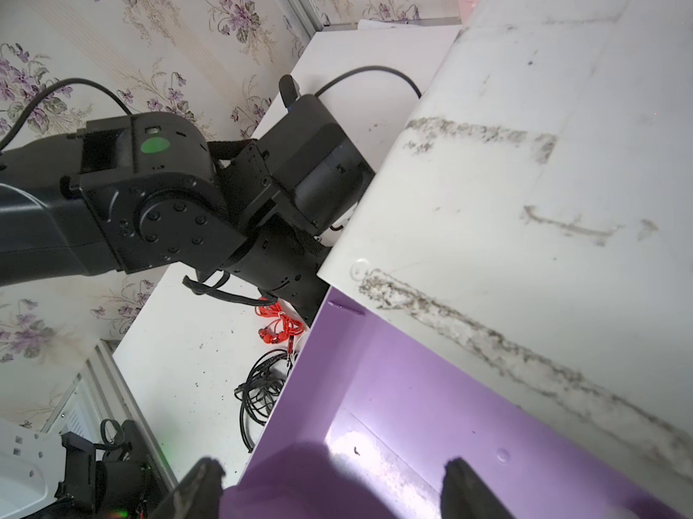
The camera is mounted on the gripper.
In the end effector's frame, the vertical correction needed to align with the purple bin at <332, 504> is 12 centimetres down.
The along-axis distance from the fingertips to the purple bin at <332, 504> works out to 7 centimetres.
